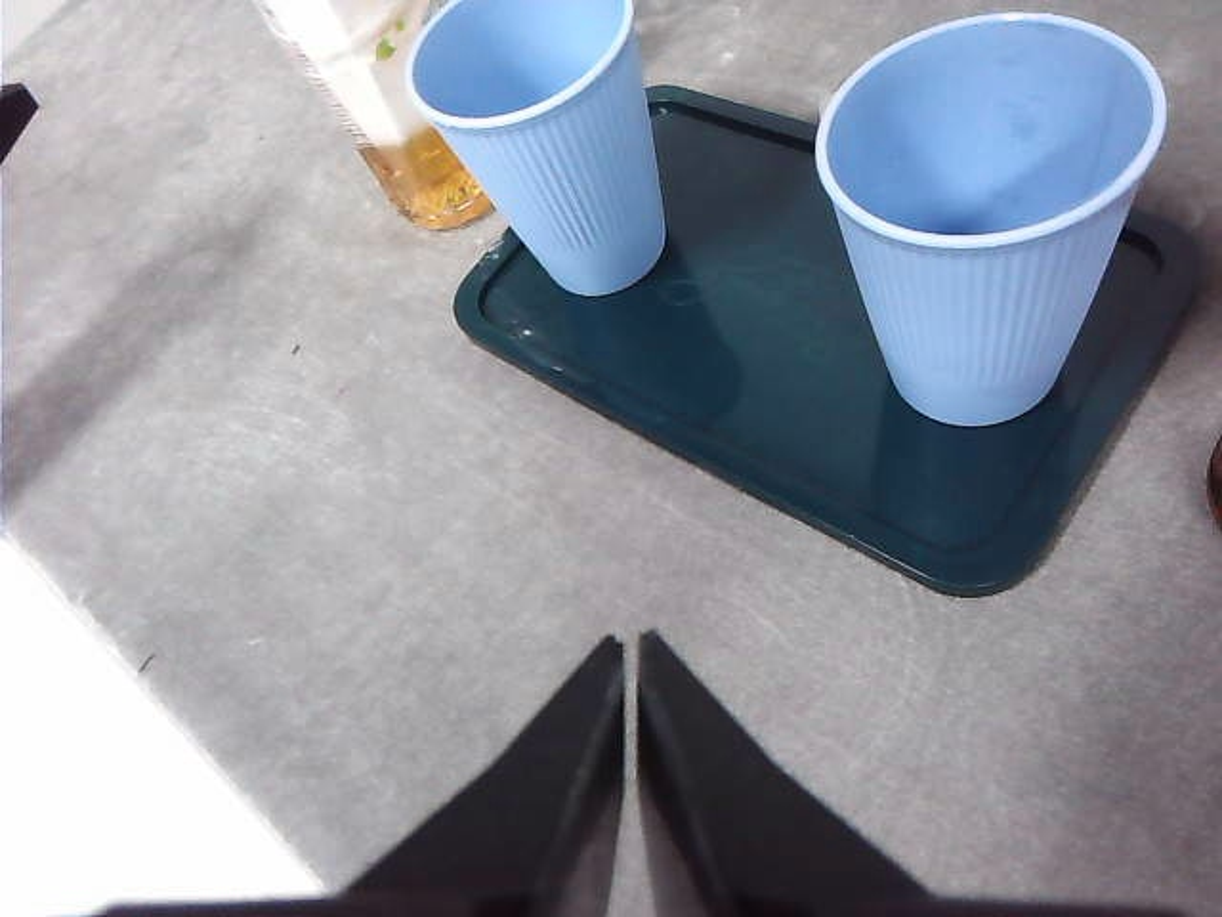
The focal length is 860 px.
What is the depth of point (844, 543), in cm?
29.4
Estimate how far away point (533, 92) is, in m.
0.35
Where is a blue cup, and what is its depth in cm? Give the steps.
Location: (527, 85)
Edges: (461, 158), (650, 128)
Span in the image = sqrt((650 - 461)**2 + (158 - 128)**2) = 191 px
True span ~ 7.1 cm
Distance = focal length * true span / span in the image = 860 * 7.1 / 191 = 32.0 cm
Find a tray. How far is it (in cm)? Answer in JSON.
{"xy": [736, 358], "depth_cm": 34.2}
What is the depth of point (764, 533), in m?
0.30
